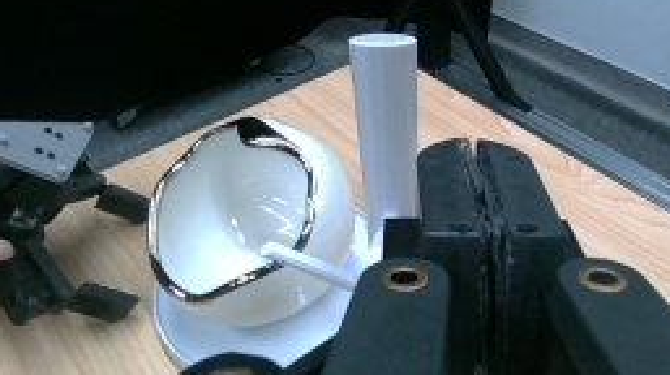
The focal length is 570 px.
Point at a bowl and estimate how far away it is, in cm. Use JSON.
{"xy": [251, 191], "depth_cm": 41.2}
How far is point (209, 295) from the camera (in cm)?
32.0
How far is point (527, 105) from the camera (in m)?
1.624
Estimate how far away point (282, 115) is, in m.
0.589
